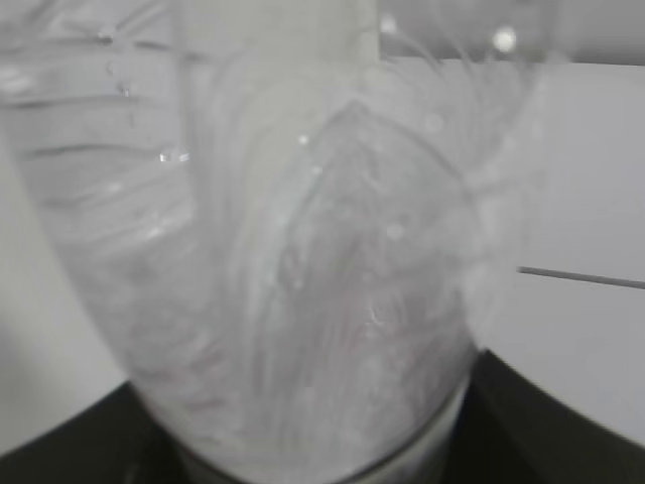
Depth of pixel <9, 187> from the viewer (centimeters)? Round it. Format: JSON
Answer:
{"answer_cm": 26}
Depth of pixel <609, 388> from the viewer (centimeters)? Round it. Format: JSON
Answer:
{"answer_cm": 26}
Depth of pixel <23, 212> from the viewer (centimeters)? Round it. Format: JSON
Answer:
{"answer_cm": 27}
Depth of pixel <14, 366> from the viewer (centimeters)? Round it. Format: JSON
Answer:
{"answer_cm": 27}
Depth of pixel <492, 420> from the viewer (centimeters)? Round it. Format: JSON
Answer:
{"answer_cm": 7}
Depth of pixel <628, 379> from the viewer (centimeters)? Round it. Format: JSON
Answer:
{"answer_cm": 26}
